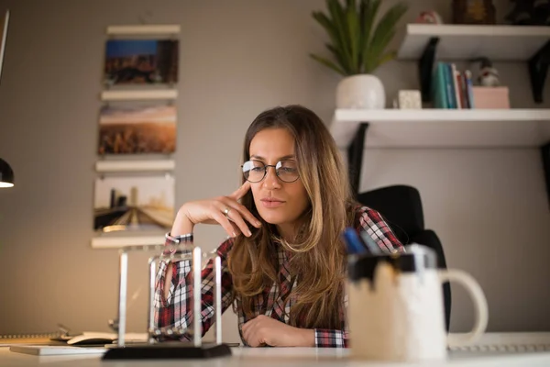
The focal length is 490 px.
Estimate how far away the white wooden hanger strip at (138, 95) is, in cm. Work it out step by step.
Endpoints: (100, 95), (177, 94)
Physical size ≈ 36.7 cm
Apparent size = √((177 − 100)² + (95 − 94)²) = 77 px
Distance = focal length × physical size / apparent size = 490 × 36.7 / 77 = 233.5 cm
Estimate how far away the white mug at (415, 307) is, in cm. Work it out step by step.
Endpoints: (347, 309), (488, 309)
Physical size ≈ 14.1 cm
Apparent size = 488 − 347 = 141 px
Distance = focal length × physical size / apparent size = 490 × 14.1 / 141 = 49.0 cm
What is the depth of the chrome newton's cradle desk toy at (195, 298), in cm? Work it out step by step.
Endpoints: (104, 353), (231, 353)
Physical size ≈ 16.3 cm
Apparent size = 231 − 104 = 127 px
Distance = focal length × physical size / apparent size = 490 × 16.3 / 127 = 62.9 cm
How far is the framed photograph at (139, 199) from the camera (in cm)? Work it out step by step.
Endpoints: (93, 204), (174, 201)
Physical size ≈ 36.8 cm
Apparent size = √((174 − 93)² + (204 − 201)²) = 81 px
Distance = focal length × physical size / apparent size = 490 × 36.8 / 81 = 222.6 cm
